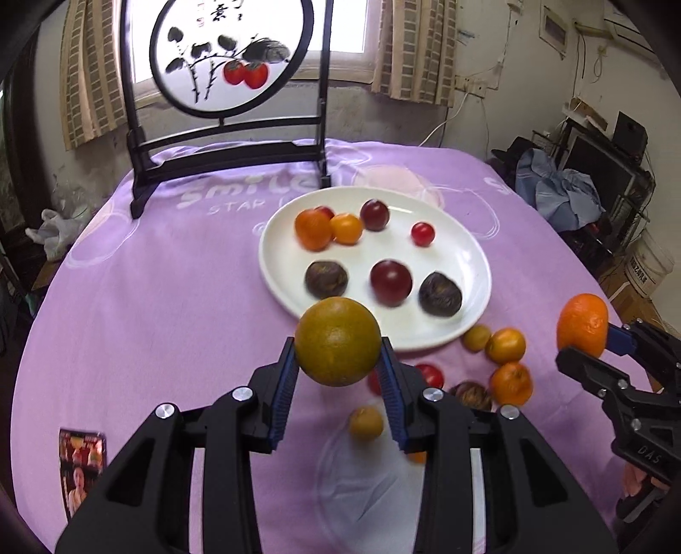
From the camera's viewpoint, the closer of point [322, 204] and point [293, 463] is point [293, 463].
Of point [251, 113] and point [483, 366], the shallower in depth is point [483, 366].
Comparing point [177, 88] with point [313, 444], the object at greater depth is point [177, 88].
From where the picture was taken, point [287, 316] is about 24 centimetres away.
The estimated distance from point [177, 88] to point [313, 444] is 53 centimetres.
The direct distance between point [251, 113] and point [322, 204] works out to 81 centimetres.
